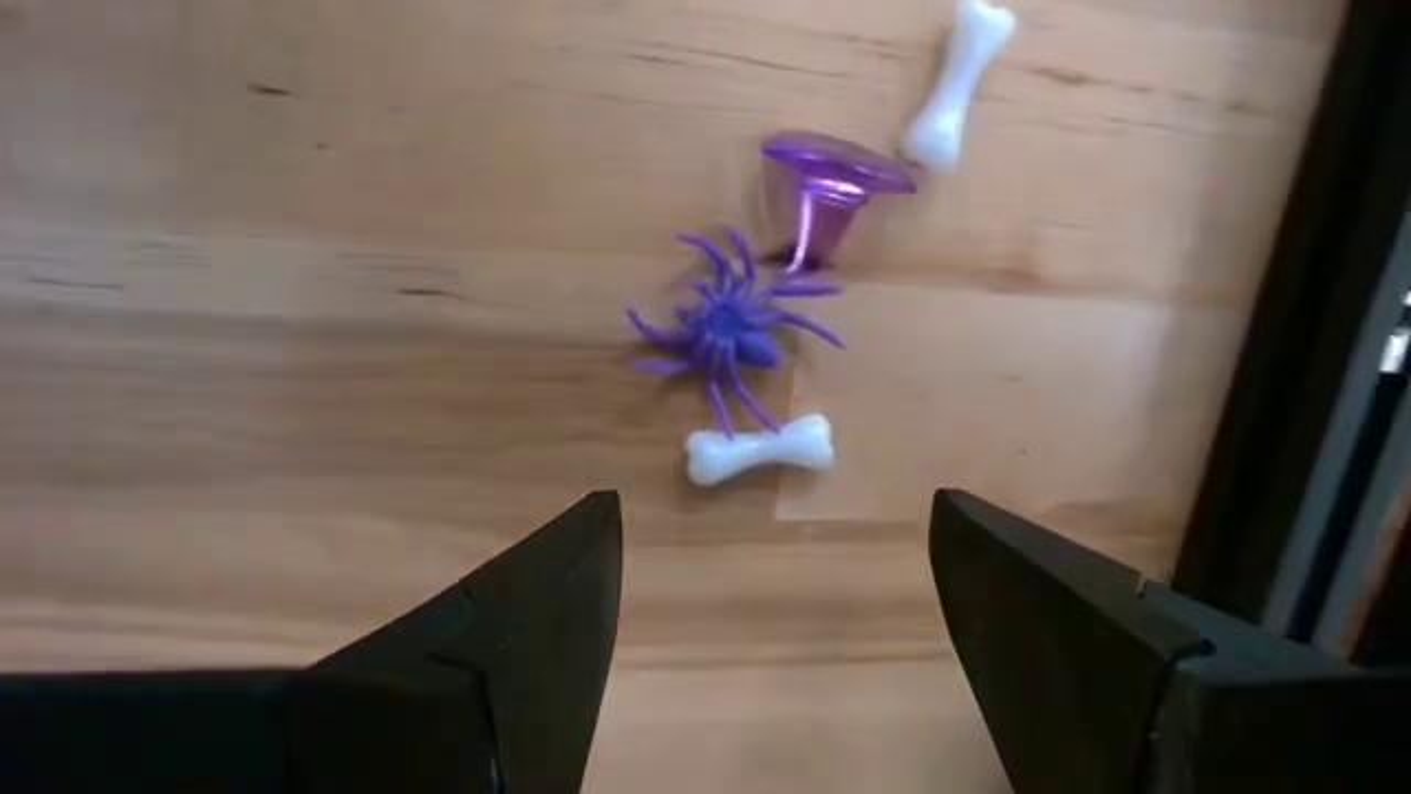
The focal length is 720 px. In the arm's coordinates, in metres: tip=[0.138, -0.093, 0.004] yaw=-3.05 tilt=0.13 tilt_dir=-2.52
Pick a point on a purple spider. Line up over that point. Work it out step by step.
Purple spider: pixel (735, 327)
Spot straight below the gripper: (769, 476)
Error right in the image ~ -0.007 m
Error up in the image ~ 0.027 m
Image right, in the arm's axes = (cos(yaw), sin(yaw)) = (cos(-3.05), sin(-3.05)) = (-0.996, -0.091)
Image up, in the arm's axes = (-sin(yaw), cos(yaw)) = (0.091, -0.996)
Move = error right * image right + error up * image up = -0.007 * (-0.996, -0.091) + 0.027 * (0.091, -0.996) = (0.009, -0.026) m
New position = tip + move = (0.138, -0.093) + (0.009, -0.026) = (0.147, -0.119) m
Length of the move = sqrt(0.009**2 + (-0.026)**2) = 0.028 m
Lined up to begin with (within 0.02 m)? 0.028 >= 0.02, so no
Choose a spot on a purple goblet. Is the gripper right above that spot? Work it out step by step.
Purple goblet: pixel (827, 188)
Spot straight below the gripper: (769, 476)
Error right in the image ~ 0.007 m
Error up in the image ~ 0.049 m
Image right, in the arm's axes = (cos(yaw), sin(yaw)) = (cos(-3.05), sin(-3.05)) = (-0.996, -0.091)
Image up, in the arm's axes = (-sin(yaw), cos(yaw)) = (0.091, -0.996)
Move = error right * image right + error up * image up = 0.007 * (-0.996, -0.091) + 0.049 * (0.091, -0.996) = (-0.003, -0.049) m
New position = tip + move = (0.138, -0.093) + (-0.003, -0.049) = (0.135, -0.142) m
Length of the move = sqrt((-0.003)**2 + (-0.049)**2) = 0.049 m
Lined up (within 0.02 m)? 0.049 >= 0.02, so no
